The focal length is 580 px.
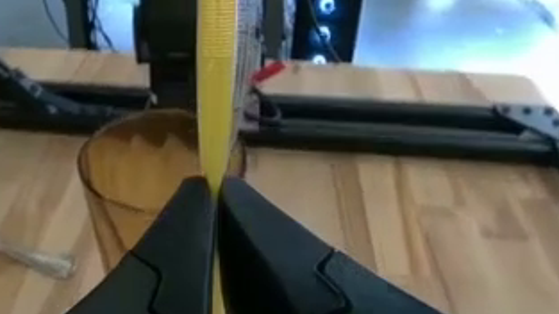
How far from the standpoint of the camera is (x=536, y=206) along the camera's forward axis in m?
0.55

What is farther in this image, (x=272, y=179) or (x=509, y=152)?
(x=509, y=152)

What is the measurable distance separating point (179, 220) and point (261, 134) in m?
0.49

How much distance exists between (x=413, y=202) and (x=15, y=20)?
7.790 ft

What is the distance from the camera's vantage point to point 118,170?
0.32 meters

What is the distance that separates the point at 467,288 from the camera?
1.522ft

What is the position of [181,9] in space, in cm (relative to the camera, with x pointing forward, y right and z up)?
(48.2, -8.4, 12.5)

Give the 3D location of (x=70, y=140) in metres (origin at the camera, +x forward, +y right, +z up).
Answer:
(0.567, -0.212, 0.017)

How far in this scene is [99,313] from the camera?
59 millimetres

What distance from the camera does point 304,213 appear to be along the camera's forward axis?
51.1 centimetres

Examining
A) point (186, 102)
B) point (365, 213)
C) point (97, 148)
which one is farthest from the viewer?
point (186, 102)

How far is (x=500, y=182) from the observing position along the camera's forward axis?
1.872 feet

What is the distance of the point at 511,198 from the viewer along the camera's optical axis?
1.814ft

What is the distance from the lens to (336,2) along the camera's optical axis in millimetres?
2104

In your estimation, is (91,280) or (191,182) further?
(91,280)

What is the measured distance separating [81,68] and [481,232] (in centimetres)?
46.4

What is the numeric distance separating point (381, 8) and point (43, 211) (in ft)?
9.52

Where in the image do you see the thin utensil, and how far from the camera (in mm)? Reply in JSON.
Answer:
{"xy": [222, 6], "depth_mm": 93}
